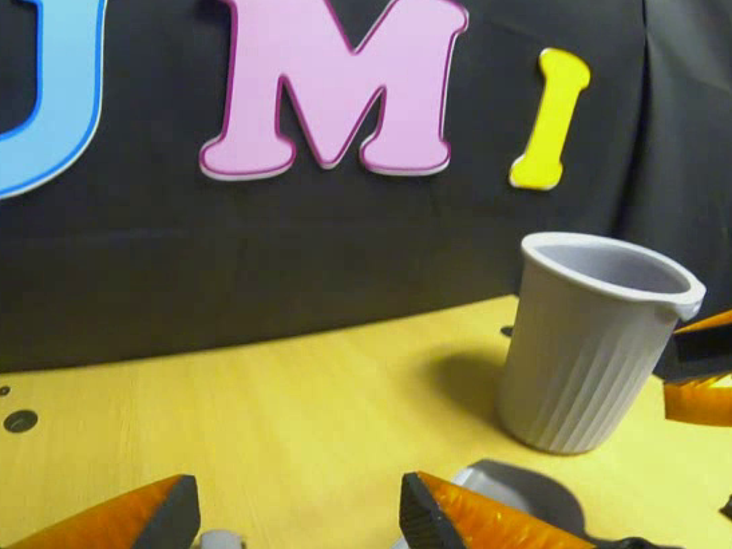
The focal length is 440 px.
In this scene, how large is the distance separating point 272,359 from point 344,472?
25.6 cm

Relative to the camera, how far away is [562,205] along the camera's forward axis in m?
0.760

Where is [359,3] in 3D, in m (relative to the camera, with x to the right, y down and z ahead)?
(0.007, -0.357, 0.406)

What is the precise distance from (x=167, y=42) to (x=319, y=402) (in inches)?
21.07

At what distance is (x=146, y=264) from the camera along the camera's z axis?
468mm

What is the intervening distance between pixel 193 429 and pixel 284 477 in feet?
0.471

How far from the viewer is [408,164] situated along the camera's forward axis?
54.5cm

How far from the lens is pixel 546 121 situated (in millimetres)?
635

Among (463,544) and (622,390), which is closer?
(463,544)

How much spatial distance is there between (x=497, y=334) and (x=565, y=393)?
0.340 m

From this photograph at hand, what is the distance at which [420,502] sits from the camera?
120 millimetres

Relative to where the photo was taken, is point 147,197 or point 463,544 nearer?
point 463,544

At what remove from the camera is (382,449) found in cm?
48.3

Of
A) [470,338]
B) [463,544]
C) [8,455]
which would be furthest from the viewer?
[470,338]

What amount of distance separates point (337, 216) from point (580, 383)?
37.6cm

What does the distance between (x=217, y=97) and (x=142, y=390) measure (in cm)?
45.4

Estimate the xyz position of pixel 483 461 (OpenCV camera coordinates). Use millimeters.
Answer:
(145, 241, 442)

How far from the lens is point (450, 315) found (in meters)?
0.831

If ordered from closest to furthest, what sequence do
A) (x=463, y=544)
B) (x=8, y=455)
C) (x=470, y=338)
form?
(x=463, y=544) < (x=8, y=455) < (x=470, y=338)

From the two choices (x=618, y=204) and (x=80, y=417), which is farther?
(x=618, y=204)

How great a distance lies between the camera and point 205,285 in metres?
0.523

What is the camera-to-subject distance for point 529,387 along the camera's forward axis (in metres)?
0.474

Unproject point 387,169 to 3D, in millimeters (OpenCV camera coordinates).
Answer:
(30, -153, 535)
